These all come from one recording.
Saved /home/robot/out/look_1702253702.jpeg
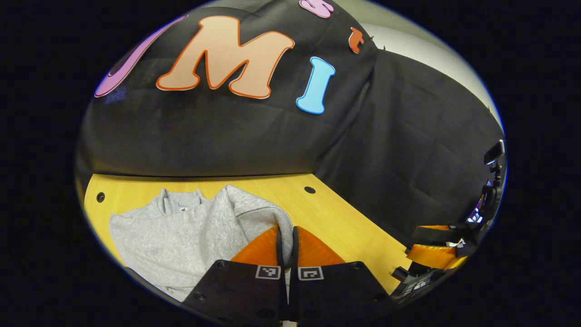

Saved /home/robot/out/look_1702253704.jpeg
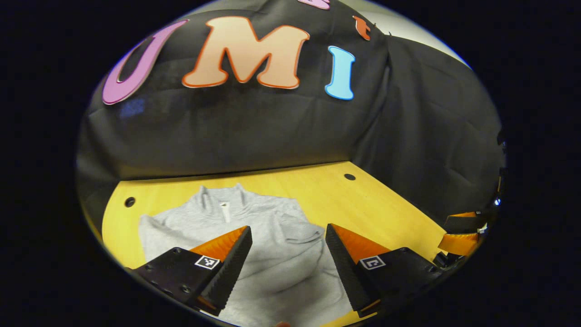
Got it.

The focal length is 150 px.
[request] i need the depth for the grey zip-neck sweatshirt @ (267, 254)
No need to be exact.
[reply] Roughly 0.22m from the viewpoint.
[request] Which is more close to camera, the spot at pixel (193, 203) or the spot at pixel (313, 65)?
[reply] Pretty sure it's the spot at pixel (193, 203).
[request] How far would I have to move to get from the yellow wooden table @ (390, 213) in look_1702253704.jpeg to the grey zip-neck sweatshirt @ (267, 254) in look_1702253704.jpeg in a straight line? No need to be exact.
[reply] Straight line: 0.40m.
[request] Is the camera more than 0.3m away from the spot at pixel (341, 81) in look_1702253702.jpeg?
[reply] yep
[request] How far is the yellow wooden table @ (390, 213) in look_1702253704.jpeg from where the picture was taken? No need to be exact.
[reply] Estimated at 0.37m.
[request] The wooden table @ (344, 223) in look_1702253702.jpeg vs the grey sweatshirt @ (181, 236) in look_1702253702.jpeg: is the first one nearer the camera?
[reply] nope
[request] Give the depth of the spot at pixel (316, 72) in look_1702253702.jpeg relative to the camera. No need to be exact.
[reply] 0.42m or so.
